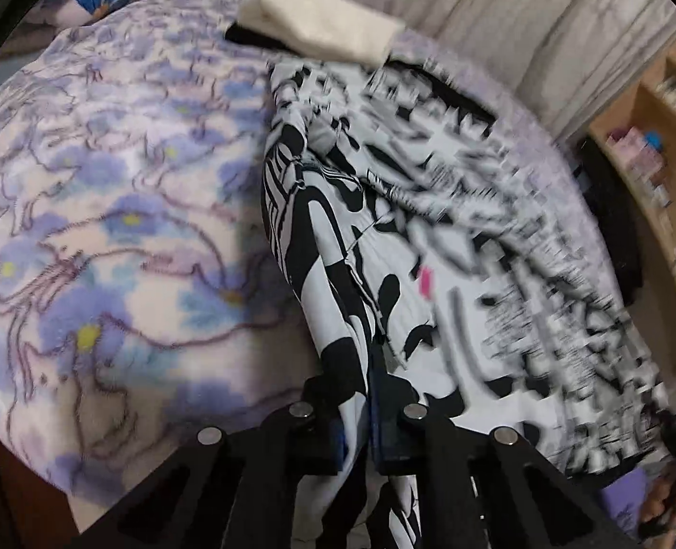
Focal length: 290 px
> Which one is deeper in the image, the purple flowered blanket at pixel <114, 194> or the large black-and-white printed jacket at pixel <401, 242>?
the large black-and-white printed jacket
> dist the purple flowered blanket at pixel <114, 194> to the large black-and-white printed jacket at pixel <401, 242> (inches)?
roughly 9.2 in
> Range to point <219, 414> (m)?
roughly 0.121 m
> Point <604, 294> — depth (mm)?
roughly 501 mm
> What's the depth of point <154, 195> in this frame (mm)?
roughly 177 mm
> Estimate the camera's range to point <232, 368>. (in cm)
roughly 13.7 cm
